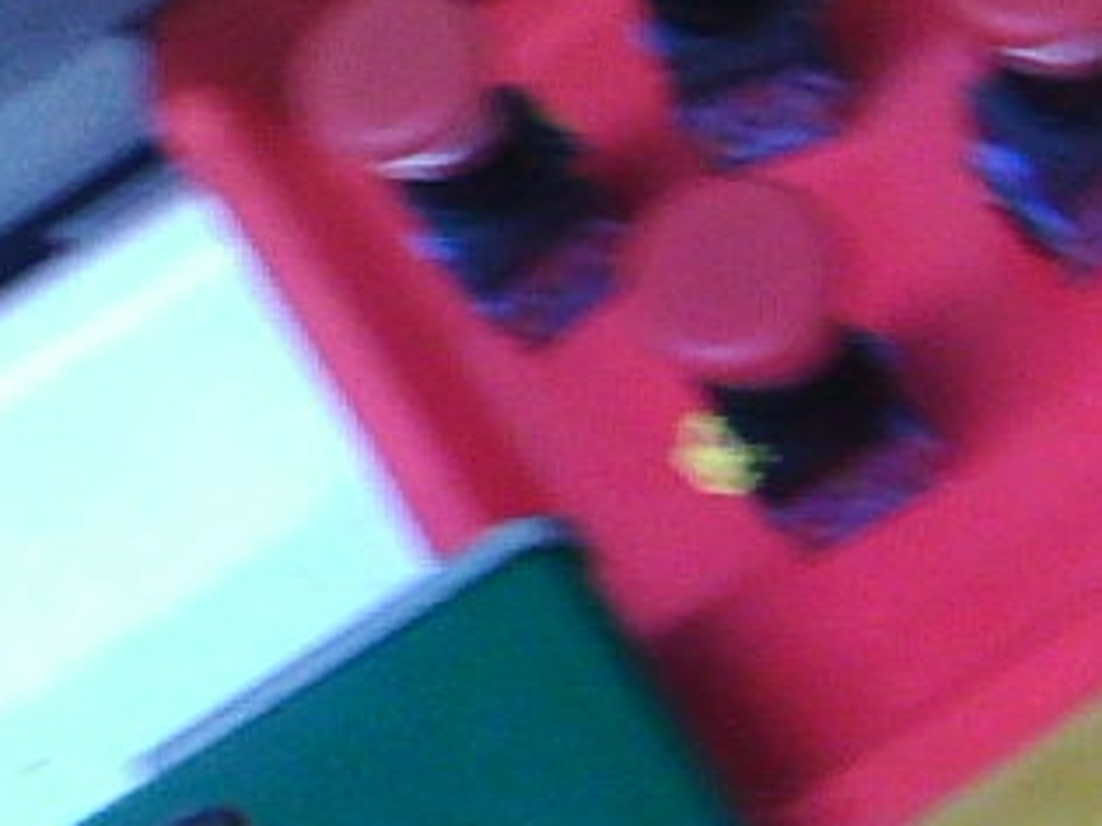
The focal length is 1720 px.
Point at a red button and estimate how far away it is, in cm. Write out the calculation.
Position in the image: (736, 264)
Endpoints: (739, 180), (739, 386)
Size in pixels = 386 - 180 = 206 px
Physical size ≈ 3.6 cm
Depth = focal length * physical size / size in pixels = 1720 * 3.6 / 206 = 30.1 cm
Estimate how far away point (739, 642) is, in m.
0.333
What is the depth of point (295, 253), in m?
0.364
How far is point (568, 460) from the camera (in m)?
0.359
